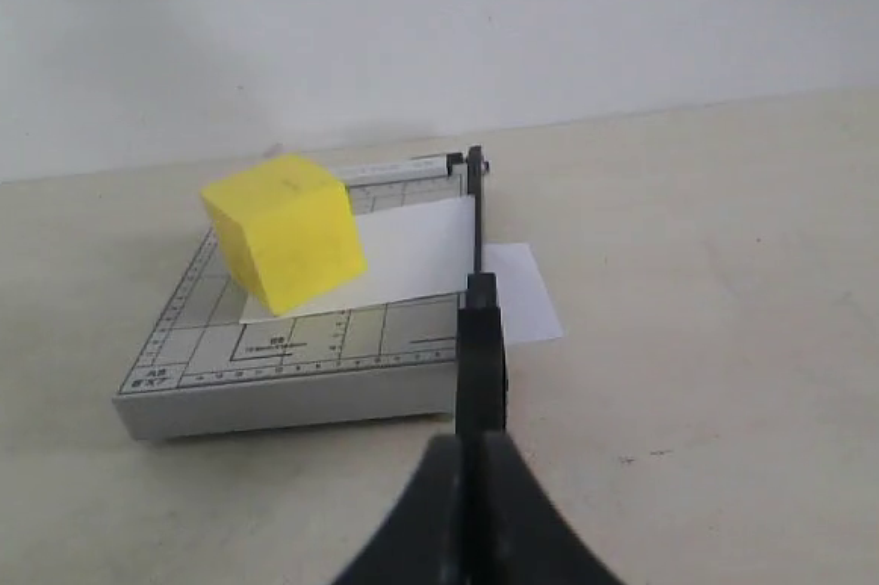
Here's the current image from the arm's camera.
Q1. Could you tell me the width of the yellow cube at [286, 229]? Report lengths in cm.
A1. 8.0

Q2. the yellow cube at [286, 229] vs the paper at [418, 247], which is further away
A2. paper

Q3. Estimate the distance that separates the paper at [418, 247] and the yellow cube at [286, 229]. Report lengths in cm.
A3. 8.8

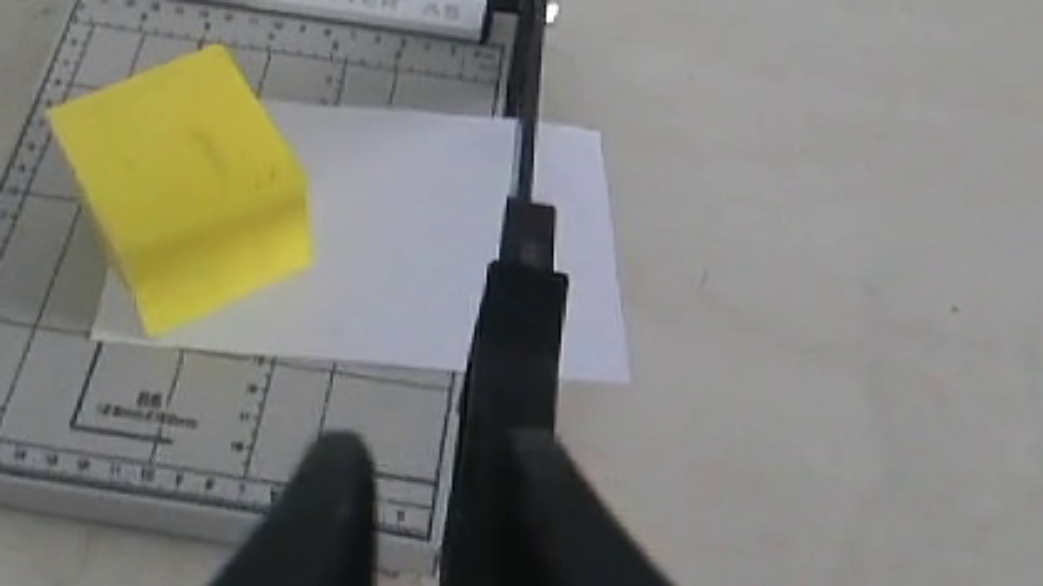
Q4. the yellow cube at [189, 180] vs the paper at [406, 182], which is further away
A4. paper

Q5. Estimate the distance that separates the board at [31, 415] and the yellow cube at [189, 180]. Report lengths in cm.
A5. 9.5

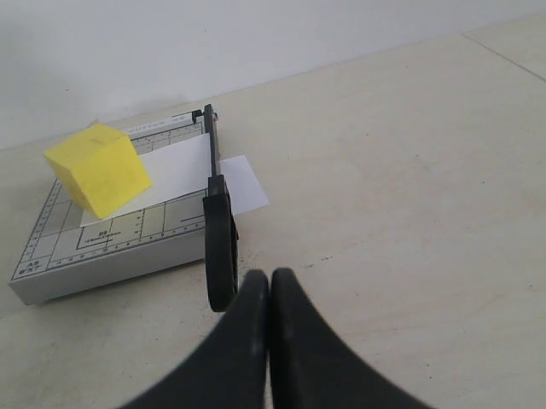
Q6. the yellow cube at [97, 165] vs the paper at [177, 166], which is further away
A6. paper

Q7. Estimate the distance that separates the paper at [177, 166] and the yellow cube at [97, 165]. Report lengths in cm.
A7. 8.7

